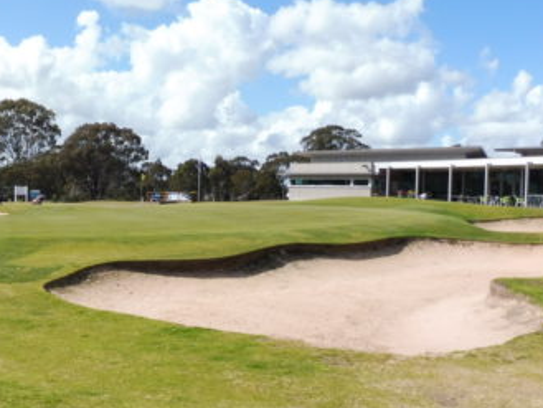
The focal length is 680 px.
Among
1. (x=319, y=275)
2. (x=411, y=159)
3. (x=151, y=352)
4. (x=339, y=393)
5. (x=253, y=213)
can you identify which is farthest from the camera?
(x=411, y=159)

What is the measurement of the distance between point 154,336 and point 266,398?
3255mm

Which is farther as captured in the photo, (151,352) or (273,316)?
(273,316)

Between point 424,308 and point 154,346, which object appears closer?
point 154,346

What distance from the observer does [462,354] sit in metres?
9.41

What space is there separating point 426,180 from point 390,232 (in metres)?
44.7

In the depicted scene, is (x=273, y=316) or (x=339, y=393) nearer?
(x=339, y=393)

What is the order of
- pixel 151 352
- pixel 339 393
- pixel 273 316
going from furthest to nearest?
pixel 273 316 > pixel 151 352 > pixel 339 393

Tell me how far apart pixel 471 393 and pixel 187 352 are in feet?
11.2

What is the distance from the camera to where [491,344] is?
10.8m

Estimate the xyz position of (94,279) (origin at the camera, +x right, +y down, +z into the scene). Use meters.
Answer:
(-3.96, 1.71, 14.80)

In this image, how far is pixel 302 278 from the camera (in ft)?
57.6

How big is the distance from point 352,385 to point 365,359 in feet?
4.50

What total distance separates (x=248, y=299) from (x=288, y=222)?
40.4 ft

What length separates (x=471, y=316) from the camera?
13.5 m

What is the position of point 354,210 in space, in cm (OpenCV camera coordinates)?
(415, 35, 3584)

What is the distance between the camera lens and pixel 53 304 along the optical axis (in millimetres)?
11648

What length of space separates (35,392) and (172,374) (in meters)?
1.62

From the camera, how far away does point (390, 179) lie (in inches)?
2799

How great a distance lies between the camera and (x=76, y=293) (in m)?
13.7

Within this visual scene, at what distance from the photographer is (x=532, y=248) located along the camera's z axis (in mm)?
23146

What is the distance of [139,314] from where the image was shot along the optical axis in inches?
492

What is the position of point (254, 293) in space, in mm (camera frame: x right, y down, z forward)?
(-394, 2025, 15424)
